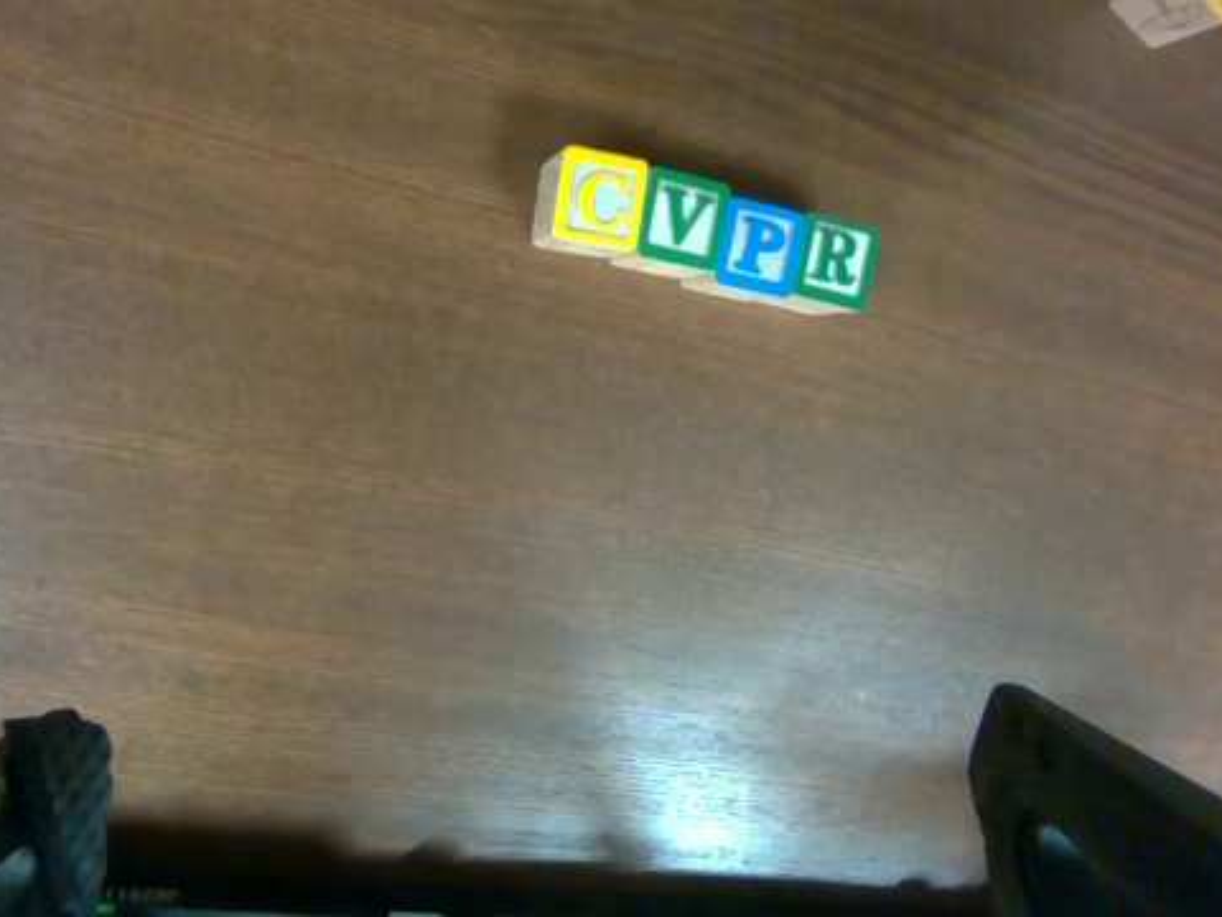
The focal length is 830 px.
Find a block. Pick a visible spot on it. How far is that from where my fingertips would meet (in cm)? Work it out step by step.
Where the fingertips would meet: pixel (507, 752), depth: about 9.5 cm
Block: pixel (591, 189), depth: about 27.3 cm
Forward = object depth - fingertip depth = 27.3 - 9.5 = 17.8 cm
Right of the fingertips: about 2.6 cm
Down from the fingertips: about -12.3 cm
Total distance = sqrt(forward^2 + right^2 + down^2) = sqrt(17.8^2 + 2.6^2 + (-12.3)^2) = 21.8 cm
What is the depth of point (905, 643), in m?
0.363
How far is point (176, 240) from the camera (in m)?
0.274
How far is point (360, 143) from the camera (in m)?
0.282
